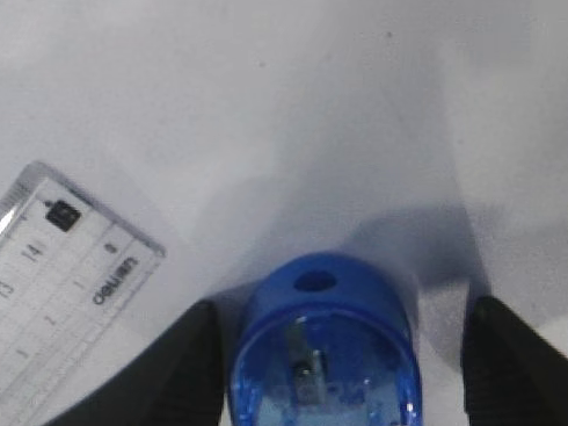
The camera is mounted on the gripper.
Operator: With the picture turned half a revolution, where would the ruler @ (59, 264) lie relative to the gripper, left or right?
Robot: Right
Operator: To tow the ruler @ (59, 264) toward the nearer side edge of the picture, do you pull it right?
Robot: No
